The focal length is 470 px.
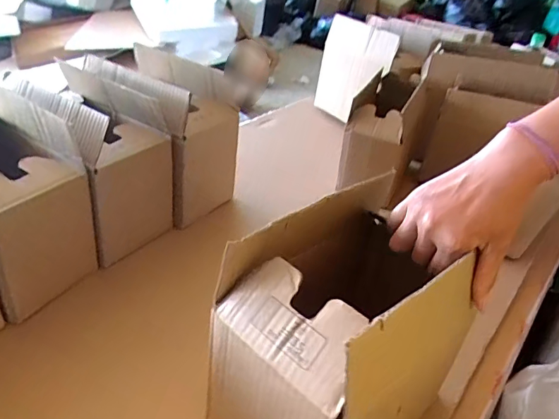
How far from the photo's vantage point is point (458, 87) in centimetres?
87.6

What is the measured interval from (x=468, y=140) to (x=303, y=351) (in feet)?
2.204

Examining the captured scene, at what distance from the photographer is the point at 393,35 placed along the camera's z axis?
99.6 centimetres

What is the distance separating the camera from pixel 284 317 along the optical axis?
34.0 centimetres

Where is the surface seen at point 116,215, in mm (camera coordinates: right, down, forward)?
(-227, 8, 647)

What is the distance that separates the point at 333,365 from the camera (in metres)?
0.314

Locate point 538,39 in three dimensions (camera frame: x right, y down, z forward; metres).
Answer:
(0.704, -0.463, 1.310)

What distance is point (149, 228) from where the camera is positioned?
2.347ft

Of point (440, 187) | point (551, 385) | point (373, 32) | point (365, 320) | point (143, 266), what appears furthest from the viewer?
point (373, 32)

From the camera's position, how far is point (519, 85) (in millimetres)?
948

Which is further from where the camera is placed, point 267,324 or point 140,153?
point 140,153

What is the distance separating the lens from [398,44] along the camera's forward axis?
3.372 ft

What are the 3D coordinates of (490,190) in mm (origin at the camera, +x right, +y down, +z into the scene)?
(163, -14, 373)

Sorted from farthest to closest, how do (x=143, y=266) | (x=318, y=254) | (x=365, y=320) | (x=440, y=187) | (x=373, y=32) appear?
1. (x=373, y=32)
2. (x=143, y=266)
3. (x=318, y=254)
4. (x=440, y=187)
5. (x=365, y=320)

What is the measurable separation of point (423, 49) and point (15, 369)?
999mm

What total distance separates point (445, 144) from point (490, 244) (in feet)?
1.708

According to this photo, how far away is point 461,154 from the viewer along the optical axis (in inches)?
35.64

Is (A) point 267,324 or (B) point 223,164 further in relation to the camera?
(B) point 223,164

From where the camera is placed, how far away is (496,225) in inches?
14.88

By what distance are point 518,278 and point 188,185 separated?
532 mm

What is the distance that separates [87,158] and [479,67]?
73.0 cm

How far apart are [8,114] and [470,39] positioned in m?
0.923

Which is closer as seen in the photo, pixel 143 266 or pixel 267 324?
pixel 267 324
